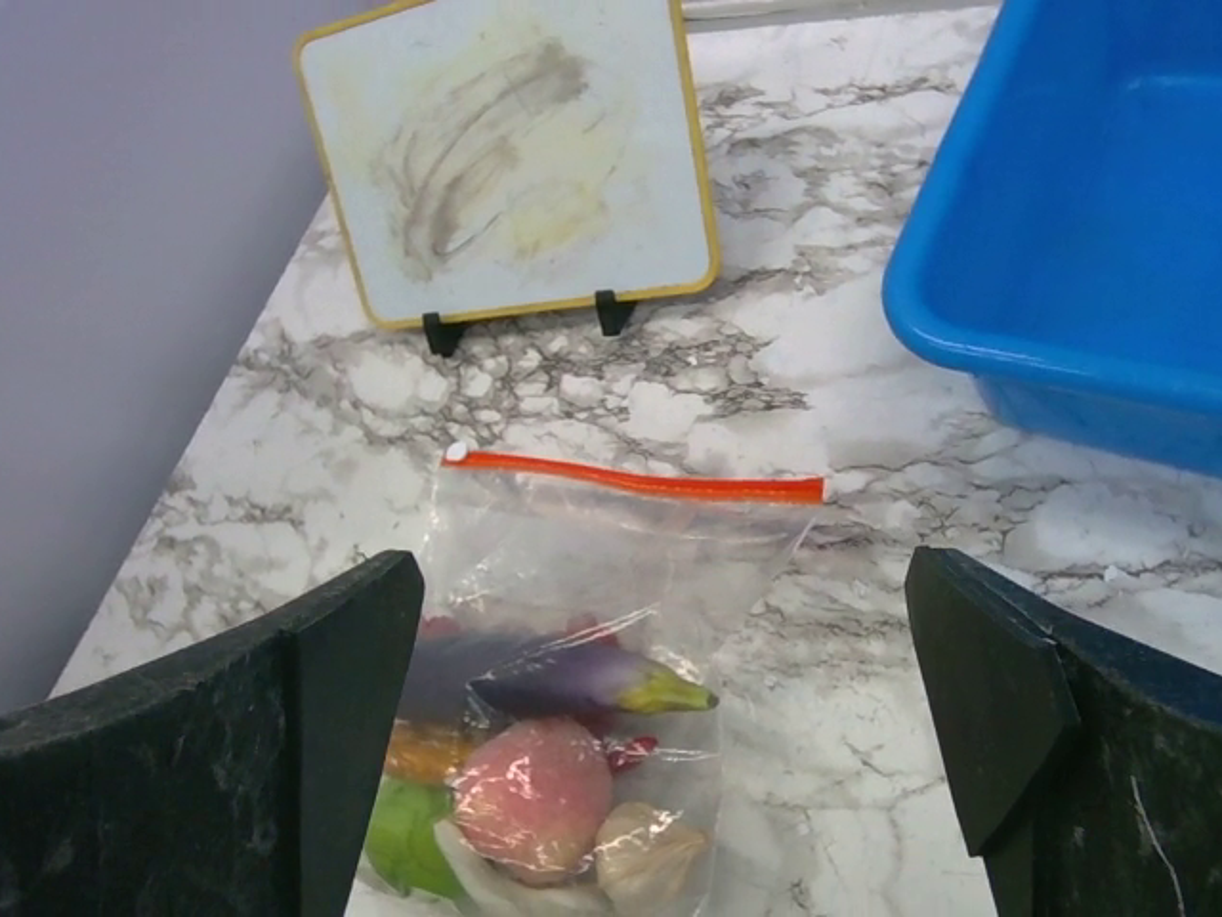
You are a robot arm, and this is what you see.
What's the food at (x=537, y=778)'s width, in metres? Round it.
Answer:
0.07 metres
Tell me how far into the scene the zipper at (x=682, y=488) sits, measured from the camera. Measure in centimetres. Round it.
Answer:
50 centimetres
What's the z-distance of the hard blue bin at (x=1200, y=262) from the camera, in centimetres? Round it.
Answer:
44 centimetres
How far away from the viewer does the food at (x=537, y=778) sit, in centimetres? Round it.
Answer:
37 centimetres
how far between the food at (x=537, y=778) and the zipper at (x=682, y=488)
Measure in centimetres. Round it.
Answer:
19 centimetres
